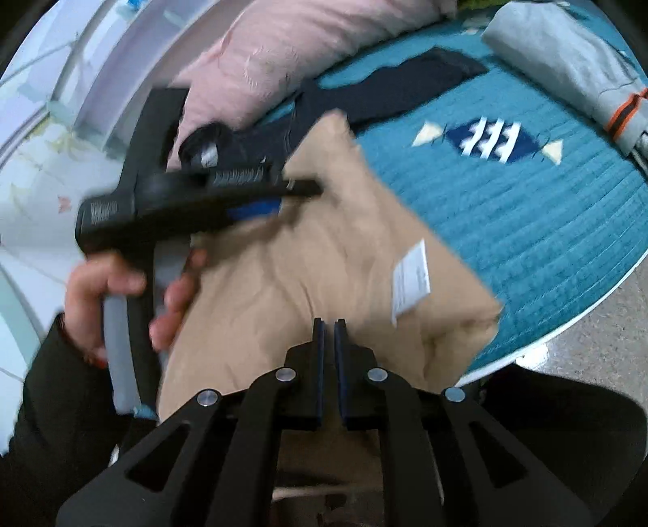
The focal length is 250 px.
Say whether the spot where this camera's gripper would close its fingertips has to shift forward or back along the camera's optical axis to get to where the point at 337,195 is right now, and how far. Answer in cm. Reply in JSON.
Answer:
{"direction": "forward", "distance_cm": 2.5}

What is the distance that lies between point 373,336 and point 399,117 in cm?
26.7

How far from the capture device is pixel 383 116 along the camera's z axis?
259mm

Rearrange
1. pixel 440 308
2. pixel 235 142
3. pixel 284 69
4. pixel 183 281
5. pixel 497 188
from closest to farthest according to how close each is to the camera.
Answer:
pixel 440 308 < pixel 183 281 < pixel 497 188 < pixel 284 69 < pixel 235 142

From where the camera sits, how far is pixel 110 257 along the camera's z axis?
99 mm

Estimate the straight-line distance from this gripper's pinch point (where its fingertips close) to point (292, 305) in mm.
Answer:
23

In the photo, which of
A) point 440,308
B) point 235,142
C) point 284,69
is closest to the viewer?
point 440,308

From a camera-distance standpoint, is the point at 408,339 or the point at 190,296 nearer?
the point at 408,339

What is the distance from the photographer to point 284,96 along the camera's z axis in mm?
437

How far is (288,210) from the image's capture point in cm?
16.9

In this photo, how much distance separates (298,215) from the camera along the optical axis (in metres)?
0.164

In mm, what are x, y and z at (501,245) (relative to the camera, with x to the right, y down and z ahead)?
(132, -14, 151)

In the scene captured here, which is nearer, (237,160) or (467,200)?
(467,200)

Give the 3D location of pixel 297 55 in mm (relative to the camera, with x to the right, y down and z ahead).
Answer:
(-50, -393, 345)

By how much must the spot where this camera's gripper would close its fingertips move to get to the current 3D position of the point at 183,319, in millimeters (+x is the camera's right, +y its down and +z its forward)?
(-88, -2, 5)

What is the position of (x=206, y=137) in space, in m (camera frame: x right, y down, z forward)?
(-0.250, -0.269, 0.439)

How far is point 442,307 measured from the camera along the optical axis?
0.108 metres

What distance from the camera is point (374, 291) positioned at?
0.400 feet

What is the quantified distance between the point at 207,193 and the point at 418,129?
237 mm

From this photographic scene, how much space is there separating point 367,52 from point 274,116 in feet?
0.813

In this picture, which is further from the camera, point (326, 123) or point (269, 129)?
point (269, 129)

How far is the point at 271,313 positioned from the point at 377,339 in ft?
0.184

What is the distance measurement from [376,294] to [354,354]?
0.127 feet

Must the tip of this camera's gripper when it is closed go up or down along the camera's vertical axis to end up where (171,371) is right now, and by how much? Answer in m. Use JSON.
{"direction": "down", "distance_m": 0.026}

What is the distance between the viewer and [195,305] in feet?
0.453

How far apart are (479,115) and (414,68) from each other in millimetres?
151

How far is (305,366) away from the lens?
0.276ft
